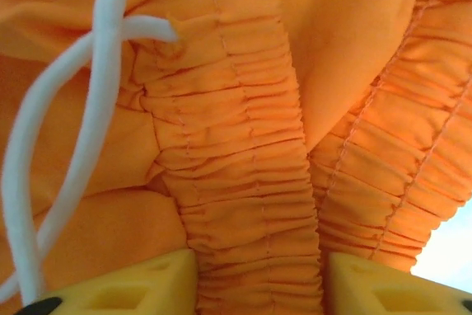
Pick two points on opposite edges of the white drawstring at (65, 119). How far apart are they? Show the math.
Actual span: about 2.1 cm
Endpoints: (24, 98), (104, 140)
Apparent span = sqrt((104 - 24)^2 + (140 - 98)^2) = 90 px
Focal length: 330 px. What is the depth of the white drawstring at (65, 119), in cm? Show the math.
Depth = focal length * actual span / apparent span = 330 * 2.1 / 90 = 7.7 cm
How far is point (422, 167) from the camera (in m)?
0.090
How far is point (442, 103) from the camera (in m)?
0.093
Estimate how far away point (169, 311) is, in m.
0.065
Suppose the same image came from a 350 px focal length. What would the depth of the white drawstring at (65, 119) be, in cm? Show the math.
Depth = focal length * actual span / apparent span = 350 * 2.1 / 90 = 8.2 cm
